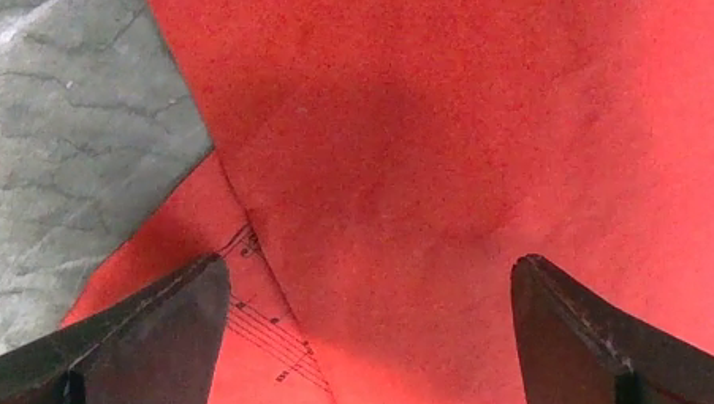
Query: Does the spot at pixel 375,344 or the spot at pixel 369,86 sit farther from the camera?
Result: The spot at pixel 375,344, it's more distant.
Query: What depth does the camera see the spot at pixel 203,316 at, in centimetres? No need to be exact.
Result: The depth is 14 cm.
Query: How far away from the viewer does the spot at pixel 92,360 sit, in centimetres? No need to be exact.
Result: It's roughly 9 cm from the lens.
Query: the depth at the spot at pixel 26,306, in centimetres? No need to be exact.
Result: I'd estimate 14 cm.
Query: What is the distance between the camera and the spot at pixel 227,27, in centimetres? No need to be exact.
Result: The spot at pixel 227,27 sits about 13 cm away.
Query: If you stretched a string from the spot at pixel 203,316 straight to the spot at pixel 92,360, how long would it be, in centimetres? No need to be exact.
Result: My estimate is 5 cm.
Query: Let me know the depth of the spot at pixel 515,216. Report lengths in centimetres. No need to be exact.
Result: Depth: 18 cm.
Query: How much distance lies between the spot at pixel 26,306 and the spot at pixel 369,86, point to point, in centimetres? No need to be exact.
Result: Looks like 8 cm.
